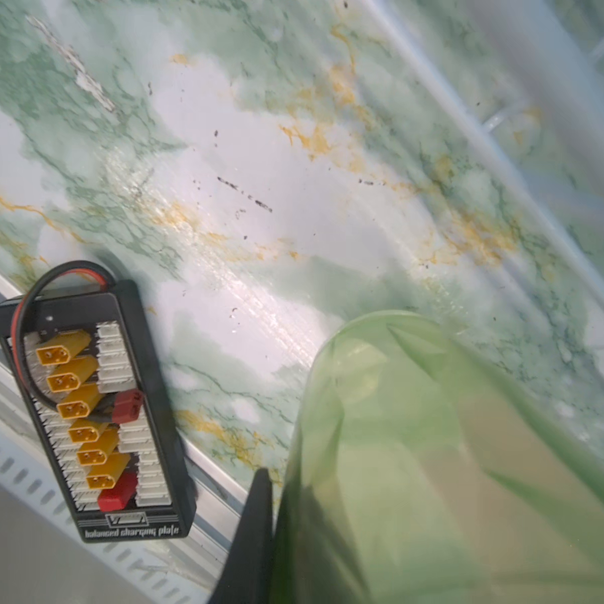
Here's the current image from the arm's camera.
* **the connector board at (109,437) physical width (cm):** 7
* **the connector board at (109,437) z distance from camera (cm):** 18
